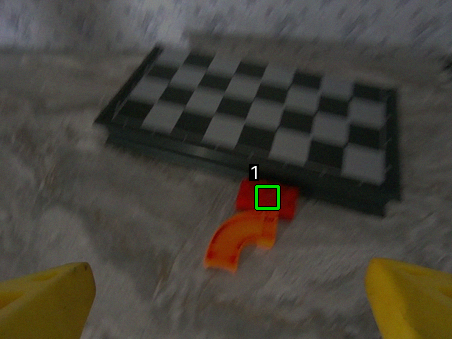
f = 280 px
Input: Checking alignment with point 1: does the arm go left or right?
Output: right
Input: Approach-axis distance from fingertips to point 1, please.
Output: 18.8 centimeters
